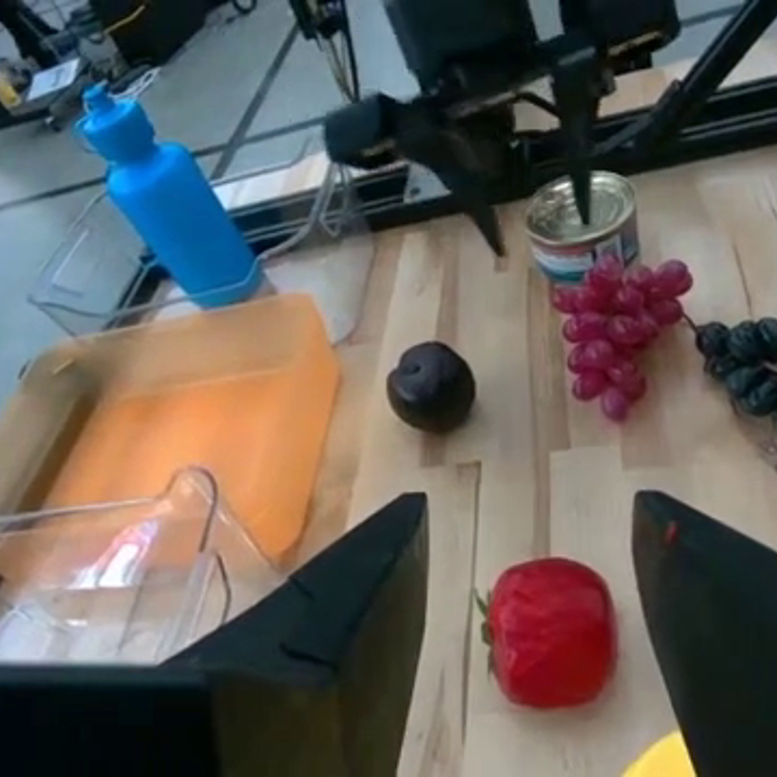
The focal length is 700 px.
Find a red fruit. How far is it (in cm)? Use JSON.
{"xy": [553, 633], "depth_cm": 30.4}
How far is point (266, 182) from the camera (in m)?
0.78
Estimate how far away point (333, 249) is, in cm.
55.1
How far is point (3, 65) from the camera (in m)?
4.51
